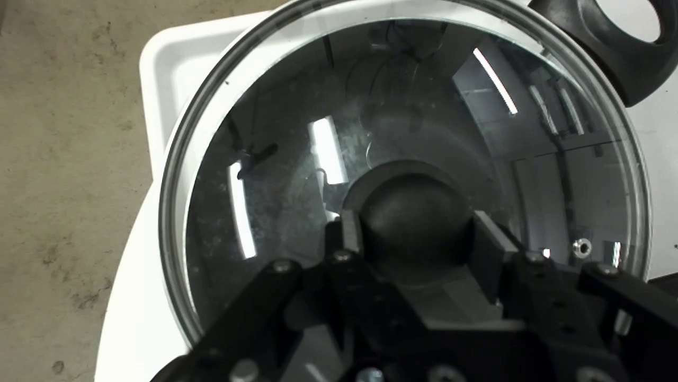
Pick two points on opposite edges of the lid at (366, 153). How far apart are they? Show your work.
Physical span ≈ 23.9 cm
Edges: (162, 184), (624, 114)
Span in the image = √((624 - 162)² + (184 - 114)²) = 467 px
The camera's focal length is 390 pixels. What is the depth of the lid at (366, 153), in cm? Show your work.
Depth = focal length × physical span / span in the image = 390 × 23.9 / 467 = 20.0 cm
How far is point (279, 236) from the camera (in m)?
0.214
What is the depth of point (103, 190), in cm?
107.0
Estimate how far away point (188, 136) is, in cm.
20.8
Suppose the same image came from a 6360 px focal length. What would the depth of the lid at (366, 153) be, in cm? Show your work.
Depth = focal length × physical span / span in the image = 6360 × 23.9 / 467 = 325.5 cm
